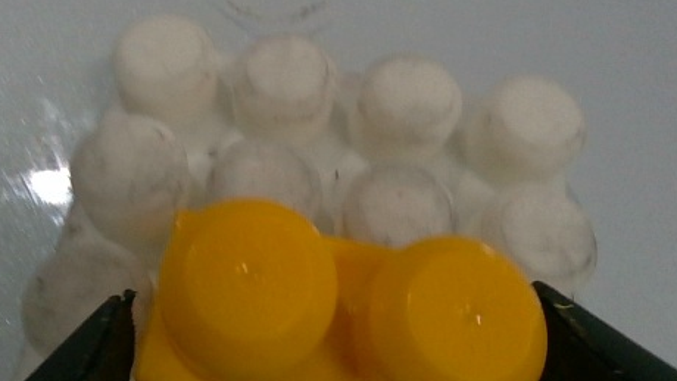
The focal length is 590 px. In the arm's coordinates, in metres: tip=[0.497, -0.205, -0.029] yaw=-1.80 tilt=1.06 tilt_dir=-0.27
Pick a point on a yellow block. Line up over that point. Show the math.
Yellow block: pixel (417, 340)
Where the gripper would land: (310, 288)
Gap right in the picture ≈ 0.011 m
Gap up in the picture ≈ -0.014 m
Picture right, in the arm's axes = (cos(yaw), sin(yaw)) = (cos(-1.80), sin(-1.80)) = (-0.227, -0.974)
Picture up, in the arm's axes = (-sin(yaw), cos(yaw)) = (0.974, -0.227)
Move = gap right * picture right + gap up * picture up = 0.011 * (-0.227, -0.974) + (-0.014) * (0.974, -0.227) = (-0.016, -0.008) m
Goal = tip + move = (0.497, -0.205) + (-0.016, -0.008) = (0.481, -0.213) m
Distance to move = sqrt((-0.016)^2 + (-0.008)^2) = 0.018 m
Already lined up (within 0.02 m)? 0.018 < 0.02, so yes
